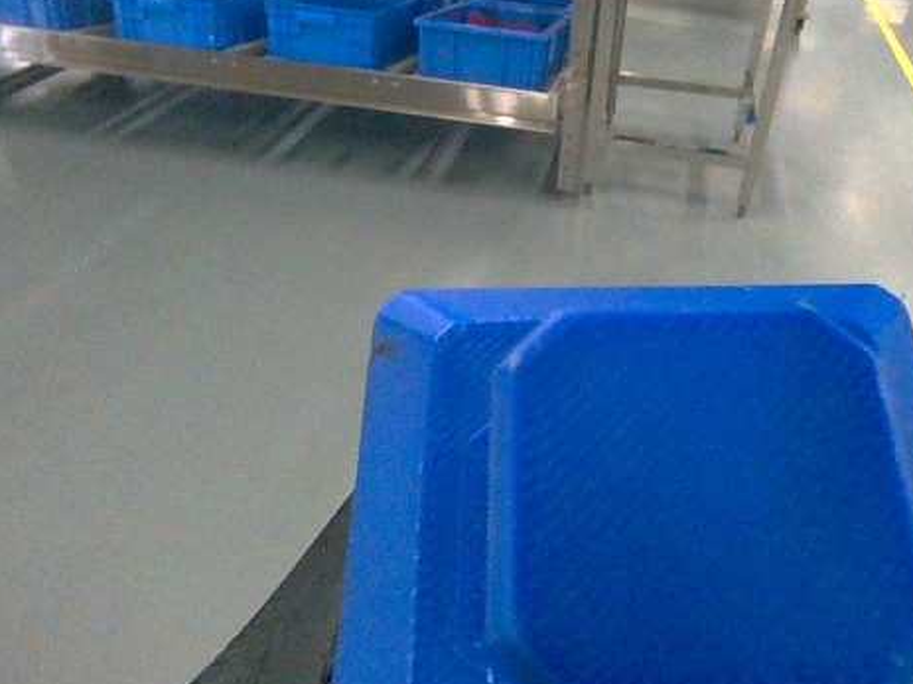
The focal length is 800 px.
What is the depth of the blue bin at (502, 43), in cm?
222.5
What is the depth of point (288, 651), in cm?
6.5
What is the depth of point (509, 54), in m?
2.065
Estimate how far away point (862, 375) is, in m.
0.065
